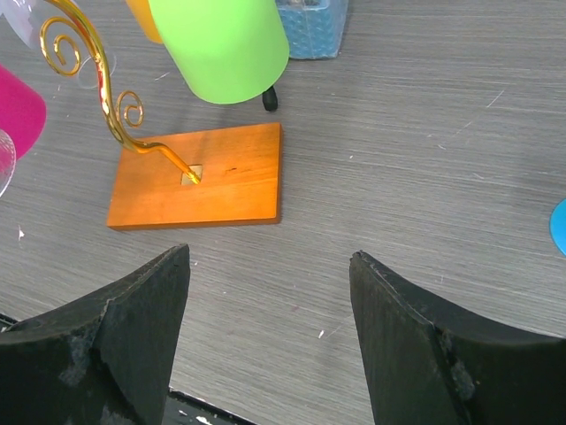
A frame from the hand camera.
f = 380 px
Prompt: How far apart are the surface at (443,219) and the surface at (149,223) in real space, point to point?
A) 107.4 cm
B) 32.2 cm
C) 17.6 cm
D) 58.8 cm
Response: B

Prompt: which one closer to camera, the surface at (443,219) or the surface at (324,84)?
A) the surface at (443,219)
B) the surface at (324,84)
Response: A

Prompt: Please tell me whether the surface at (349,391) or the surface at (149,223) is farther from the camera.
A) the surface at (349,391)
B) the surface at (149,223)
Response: B

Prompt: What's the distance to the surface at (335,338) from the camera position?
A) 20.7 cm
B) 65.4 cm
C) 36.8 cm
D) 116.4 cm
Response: C

